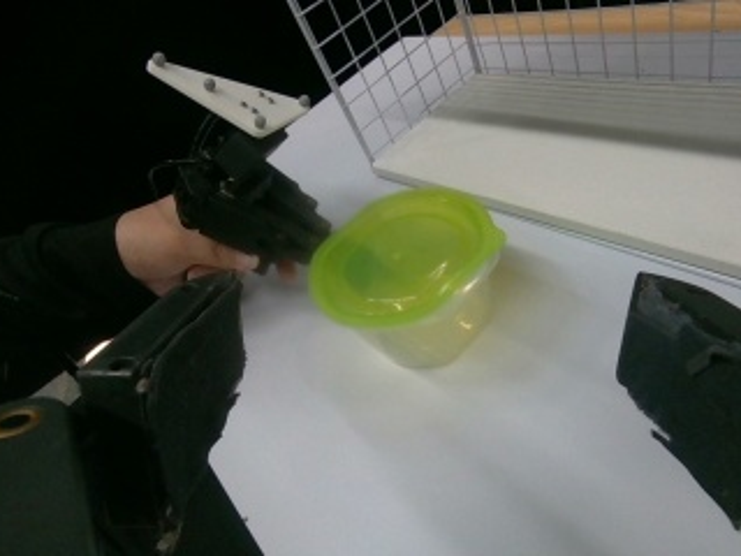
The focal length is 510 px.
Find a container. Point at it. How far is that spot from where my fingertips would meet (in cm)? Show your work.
Where the fingertips would meet: pixel (421, 307), depth ~ 11.2 cm
Container: pixel (408, 272), depth ~ 28.6 cm
Forward = object depth - fingertip depth = 28.6 - 11.2 = 17.4 cm
Right of the fingertips ~ 0.7 cm
Down from the fingertips ~ -0.9 cm
Total distance = sqrt(forward**2 + right**2 + down**2) = sqrt(17.4**2 + 0.7**2 + (-0.9)**2) = 17.4 cm
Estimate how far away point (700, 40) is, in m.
0.406
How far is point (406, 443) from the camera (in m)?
0.261
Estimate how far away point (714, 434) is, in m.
0.072
